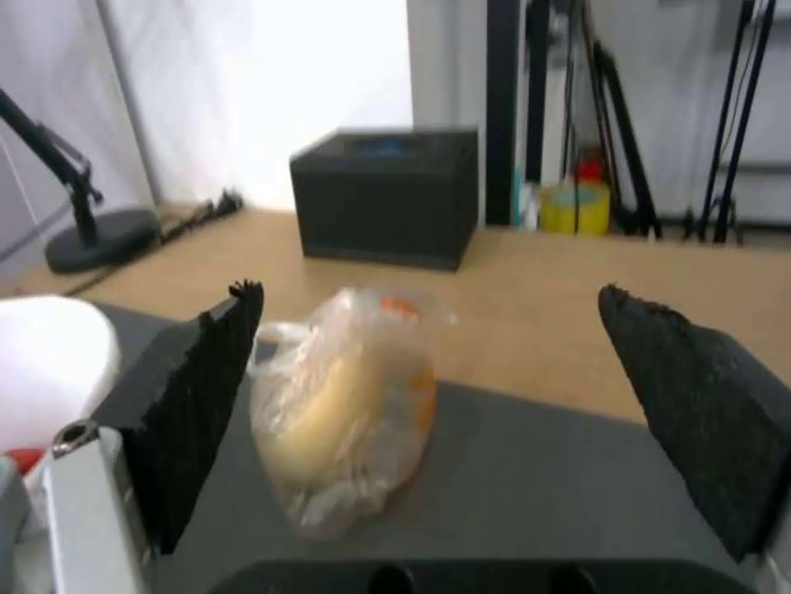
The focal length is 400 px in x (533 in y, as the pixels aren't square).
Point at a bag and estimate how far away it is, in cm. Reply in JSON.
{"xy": [346, 408], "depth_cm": 22.1}
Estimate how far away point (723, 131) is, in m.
2.081
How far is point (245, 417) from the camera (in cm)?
31.2
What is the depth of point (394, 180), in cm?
42.8
